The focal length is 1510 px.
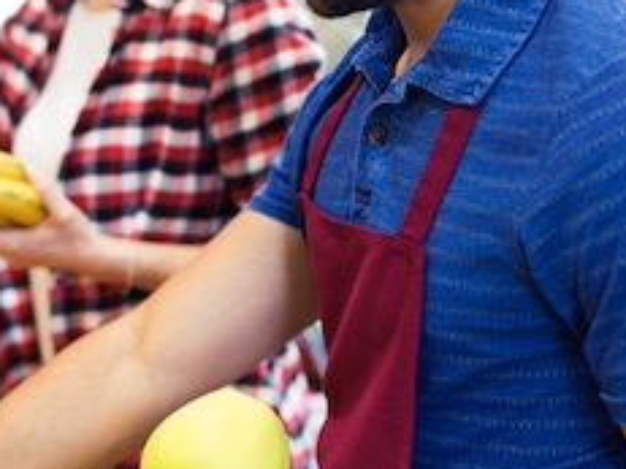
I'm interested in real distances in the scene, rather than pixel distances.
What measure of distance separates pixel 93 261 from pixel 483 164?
38.5 inches

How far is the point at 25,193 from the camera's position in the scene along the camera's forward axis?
209 centimetres

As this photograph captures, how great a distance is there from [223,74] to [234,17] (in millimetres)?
83

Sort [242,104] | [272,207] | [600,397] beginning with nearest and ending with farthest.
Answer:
[600,397] < [272,207] < [242,104]

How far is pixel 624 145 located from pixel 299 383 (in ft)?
3.98

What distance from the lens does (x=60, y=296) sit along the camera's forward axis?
7.57ft

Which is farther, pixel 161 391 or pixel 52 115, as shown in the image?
pixel 52 115

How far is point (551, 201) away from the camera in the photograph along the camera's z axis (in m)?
1.19

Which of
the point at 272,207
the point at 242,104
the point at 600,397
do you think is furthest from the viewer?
the point at 242,104

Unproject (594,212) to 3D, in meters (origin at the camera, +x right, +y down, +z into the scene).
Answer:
(0.21, -0.02, 1.16)

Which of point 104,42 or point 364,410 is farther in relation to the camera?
point 104,42

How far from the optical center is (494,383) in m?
1.29

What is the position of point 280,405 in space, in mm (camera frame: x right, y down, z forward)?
(-49, 250, 2234)

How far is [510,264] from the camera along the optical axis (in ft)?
4.05

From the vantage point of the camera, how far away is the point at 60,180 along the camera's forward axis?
228 cm

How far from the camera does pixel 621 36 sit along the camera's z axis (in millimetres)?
1225

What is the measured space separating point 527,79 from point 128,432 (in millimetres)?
665

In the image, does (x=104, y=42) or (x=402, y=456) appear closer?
(x=402, y=456)

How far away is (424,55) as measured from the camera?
4.36 feet

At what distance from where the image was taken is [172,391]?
1.66 m

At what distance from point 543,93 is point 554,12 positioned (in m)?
0.09

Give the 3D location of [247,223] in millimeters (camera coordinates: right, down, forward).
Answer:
(-71, -12, 1651)

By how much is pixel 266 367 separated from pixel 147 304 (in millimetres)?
545
